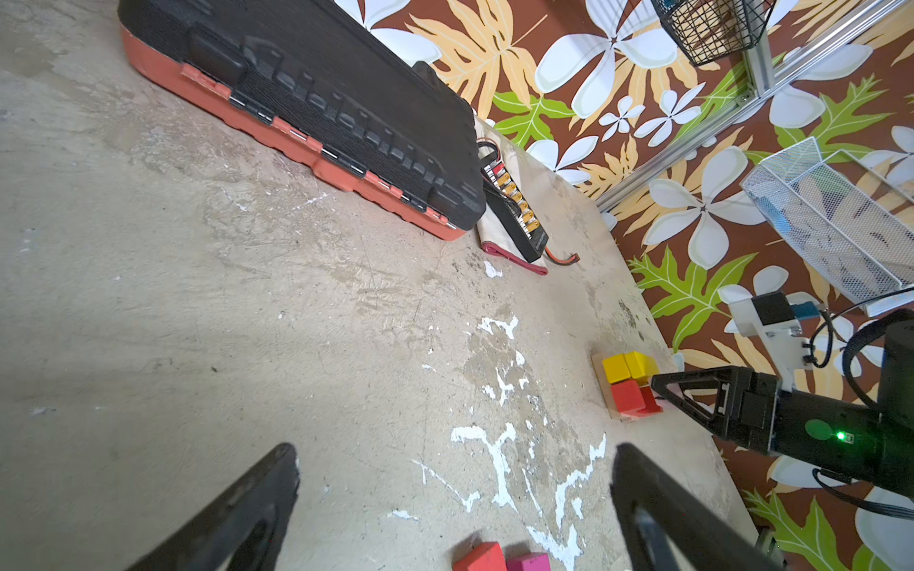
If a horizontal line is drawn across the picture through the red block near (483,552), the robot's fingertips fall above it.
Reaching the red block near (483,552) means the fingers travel 1.9 cm right, 13.8 cm down and 4.5 cm forward.
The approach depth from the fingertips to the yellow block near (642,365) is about 23.7 cm.
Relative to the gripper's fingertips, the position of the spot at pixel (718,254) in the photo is higher.
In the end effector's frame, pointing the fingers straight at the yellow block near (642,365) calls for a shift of 22.8 cm right and 16.8 cm down.
